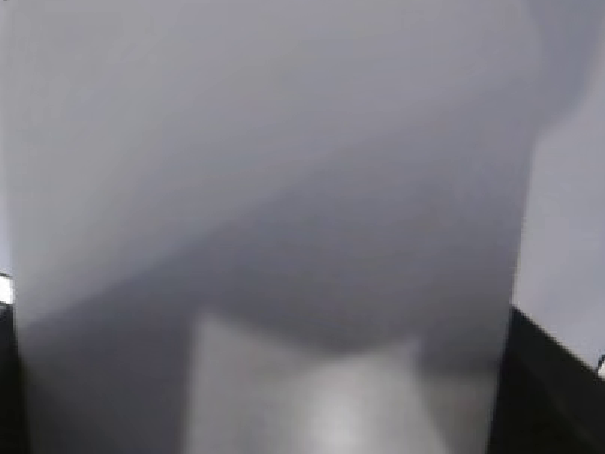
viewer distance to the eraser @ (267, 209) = 0.090 meters
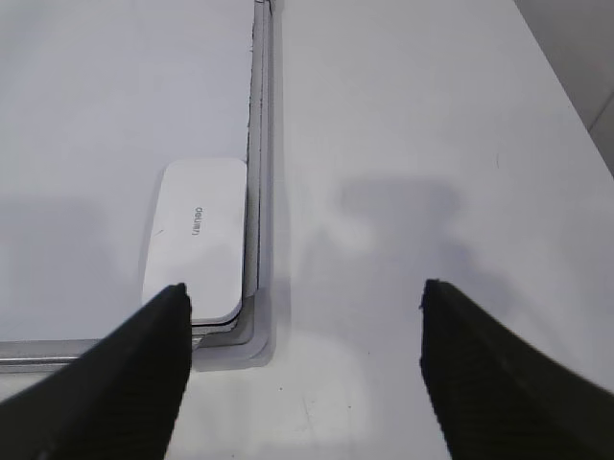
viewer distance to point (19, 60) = 0.480 meters
